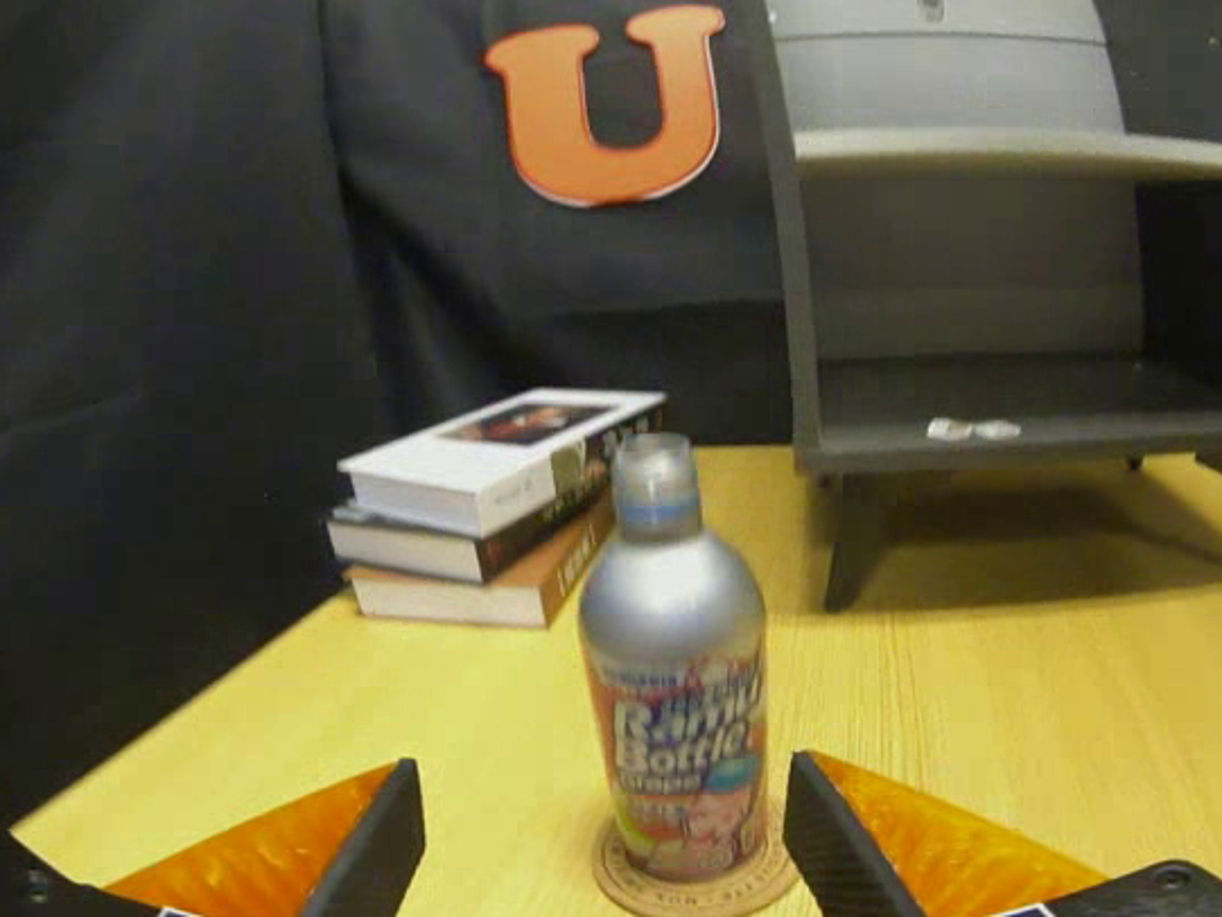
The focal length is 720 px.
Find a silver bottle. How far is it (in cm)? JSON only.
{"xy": [671, 678], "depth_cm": 21.3}
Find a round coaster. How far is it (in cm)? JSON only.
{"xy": [701, 900], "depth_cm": 24.3}
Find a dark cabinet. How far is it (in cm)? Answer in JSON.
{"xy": [1008, 91], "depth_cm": 52.9}
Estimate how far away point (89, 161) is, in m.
0.583
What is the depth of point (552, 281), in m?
0.855
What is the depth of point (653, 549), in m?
0.217
